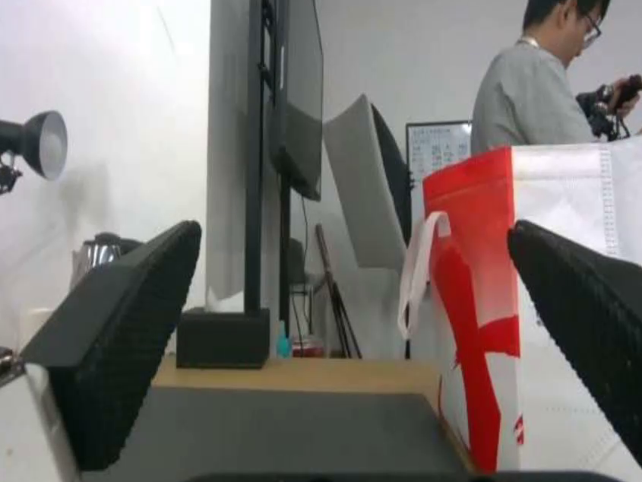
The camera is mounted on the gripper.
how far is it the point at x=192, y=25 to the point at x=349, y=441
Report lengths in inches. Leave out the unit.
35.4

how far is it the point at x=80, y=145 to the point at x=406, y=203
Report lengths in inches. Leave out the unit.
59.4

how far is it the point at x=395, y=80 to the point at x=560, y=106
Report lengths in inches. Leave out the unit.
88.1

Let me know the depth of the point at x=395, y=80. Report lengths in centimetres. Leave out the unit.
308.9

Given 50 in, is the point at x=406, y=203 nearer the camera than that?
no

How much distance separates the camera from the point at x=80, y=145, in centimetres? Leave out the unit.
102.3

